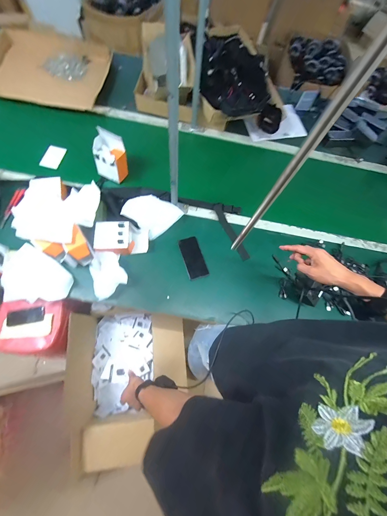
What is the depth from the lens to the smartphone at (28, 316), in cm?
96.3
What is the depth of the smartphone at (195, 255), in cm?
80.9
